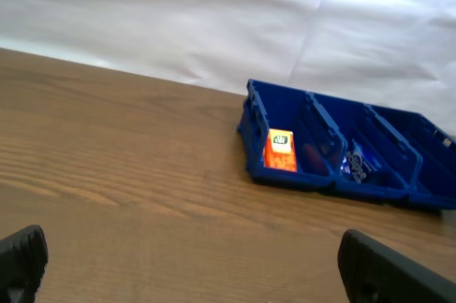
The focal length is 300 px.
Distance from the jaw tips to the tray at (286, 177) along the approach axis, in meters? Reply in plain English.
In the gripper's forward direction, the gap from the tips to the tray at (286, 177) measures 0.247 m.
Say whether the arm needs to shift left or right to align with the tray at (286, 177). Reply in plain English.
The tray at (286, 177) lies to the gripper's right.
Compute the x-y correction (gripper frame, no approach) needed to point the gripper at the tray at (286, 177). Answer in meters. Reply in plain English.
The in-plane displacement from the gripper axis to the tray at (286, 177) amounts to 0.108 m to the right and 0.138 m down.
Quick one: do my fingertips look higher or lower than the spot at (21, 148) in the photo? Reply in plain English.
In the photo, the fingertips appear lower than the spot at (21, 148).
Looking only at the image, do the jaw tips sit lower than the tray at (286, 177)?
Yes.
